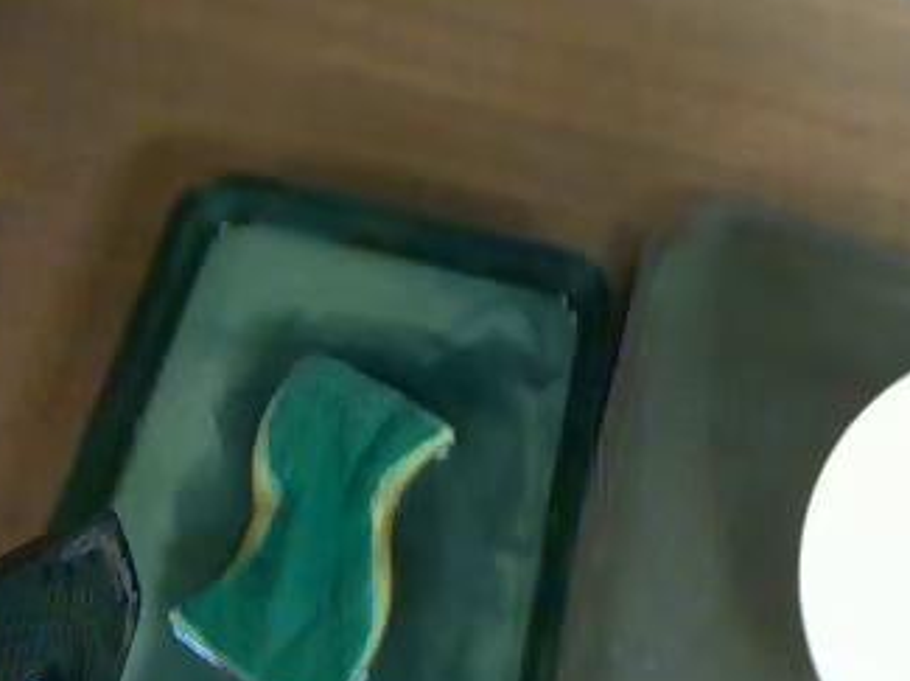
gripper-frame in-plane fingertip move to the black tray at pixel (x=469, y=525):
4.8 cm left; 20.2 cm down
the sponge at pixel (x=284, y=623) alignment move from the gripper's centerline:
10.9 cm left; 19.8 cm down
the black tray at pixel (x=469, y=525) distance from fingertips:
29.9 cm
